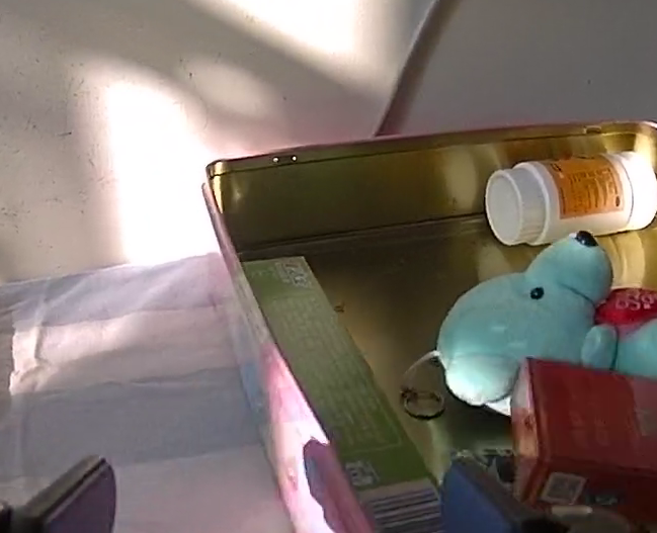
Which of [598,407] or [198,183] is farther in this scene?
[198,183]

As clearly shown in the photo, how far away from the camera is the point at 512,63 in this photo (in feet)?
1.573

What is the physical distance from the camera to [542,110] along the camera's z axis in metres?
0.505

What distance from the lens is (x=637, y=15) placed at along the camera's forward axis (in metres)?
0.491

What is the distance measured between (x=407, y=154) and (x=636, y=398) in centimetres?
23.7

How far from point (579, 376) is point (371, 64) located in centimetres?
25.9

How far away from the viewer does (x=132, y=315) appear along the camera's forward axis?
0.399m

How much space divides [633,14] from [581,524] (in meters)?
0.483

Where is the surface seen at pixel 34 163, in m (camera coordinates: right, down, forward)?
(-0.170, -0.061, 0.414)

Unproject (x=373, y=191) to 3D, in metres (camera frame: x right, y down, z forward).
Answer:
(0.027, -0.045, 0.453)

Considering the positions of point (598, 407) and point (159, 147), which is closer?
point (598, 407)

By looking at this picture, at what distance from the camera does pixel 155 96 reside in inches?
16.51

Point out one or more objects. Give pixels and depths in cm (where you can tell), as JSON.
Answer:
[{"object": "white pill bottle", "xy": [573, 199], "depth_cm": 43.6}, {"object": "teal plush toy", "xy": [538, 326], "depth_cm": 28.8}, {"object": "gold-lined pink tin", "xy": [284, 356]}, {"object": "red box", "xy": [639, 442], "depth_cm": 23.1}]

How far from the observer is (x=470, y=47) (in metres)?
0.465

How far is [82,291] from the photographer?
0.421 m

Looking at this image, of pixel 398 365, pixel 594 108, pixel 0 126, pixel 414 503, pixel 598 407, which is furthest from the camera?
pixel 594 108

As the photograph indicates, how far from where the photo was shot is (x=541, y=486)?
229 millimetres

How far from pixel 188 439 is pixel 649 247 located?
0.321m
